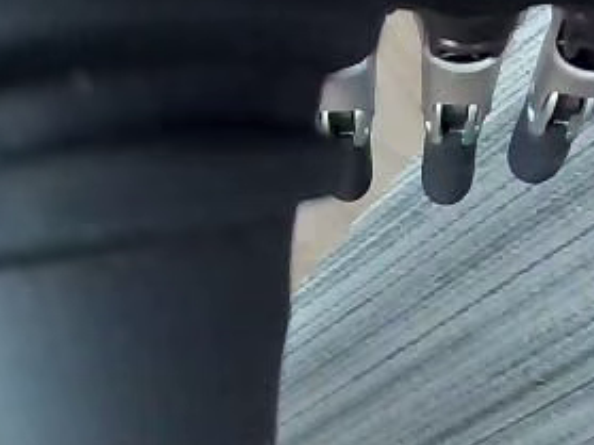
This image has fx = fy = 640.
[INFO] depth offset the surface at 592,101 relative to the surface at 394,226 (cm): -52
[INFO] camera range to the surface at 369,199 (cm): 67
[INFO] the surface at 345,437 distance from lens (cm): 65
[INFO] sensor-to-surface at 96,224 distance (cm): 5
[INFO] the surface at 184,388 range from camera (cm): 5
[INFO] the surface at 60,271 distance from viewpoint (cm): 5
